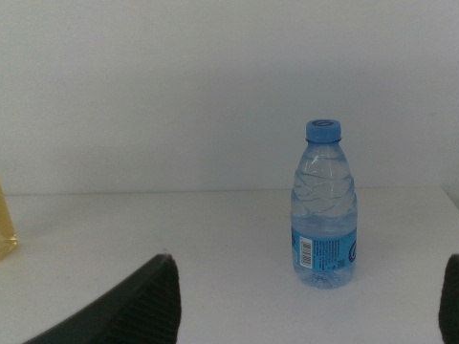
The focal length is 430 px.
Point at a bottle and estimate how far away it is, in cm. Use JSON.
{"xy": [324, 208], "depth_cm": 39.4}
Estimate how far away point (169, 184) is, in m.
0.644
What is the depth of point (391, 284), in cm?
42.6
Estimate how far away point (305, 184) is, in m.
0.396
